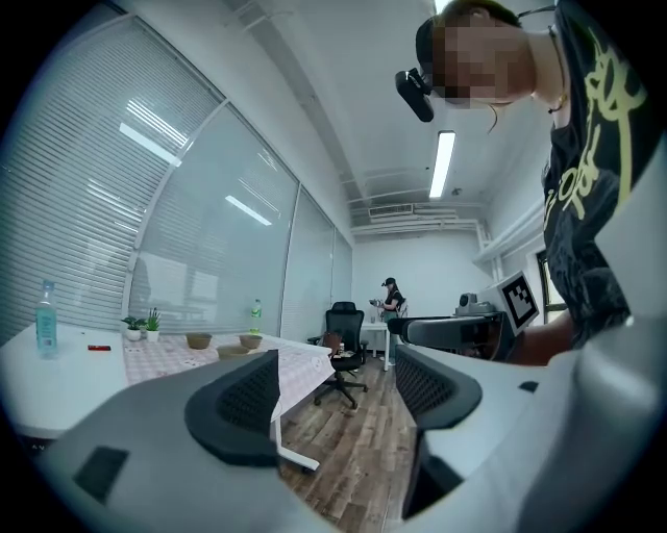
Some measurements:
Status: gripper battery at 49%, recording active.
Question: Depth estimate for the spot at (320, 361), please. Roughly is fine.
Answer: 2 ft

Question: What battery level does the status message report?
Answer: 49%

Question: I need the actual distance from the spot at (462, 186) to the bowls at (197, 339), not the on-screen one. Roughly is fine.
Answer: 13 ft

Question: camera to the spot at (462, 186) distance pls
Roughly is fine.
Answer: 8 ft

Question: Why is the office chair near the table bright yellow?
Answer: The office chair is actually black, not bright yellow.

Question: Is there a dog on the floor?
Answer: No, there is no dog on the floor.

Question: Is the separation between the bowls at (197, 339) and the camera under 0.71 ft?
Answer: No

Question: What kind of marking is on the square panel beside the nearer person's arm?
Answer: A black and white square-coded marker

